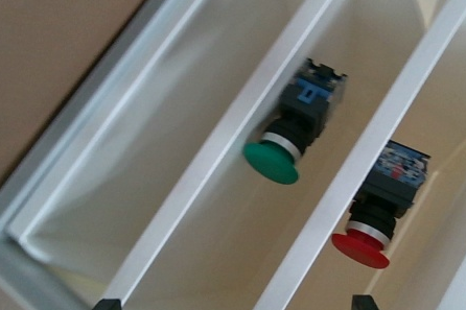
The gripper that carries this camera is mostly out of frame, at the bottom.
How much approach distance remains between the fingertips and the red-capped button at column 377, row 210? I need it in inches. About 4 in
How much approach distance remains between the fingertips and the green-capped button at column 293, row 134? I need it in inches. About 4 in
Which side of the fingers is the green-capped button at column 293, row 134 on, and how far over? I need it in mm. 28 mm right
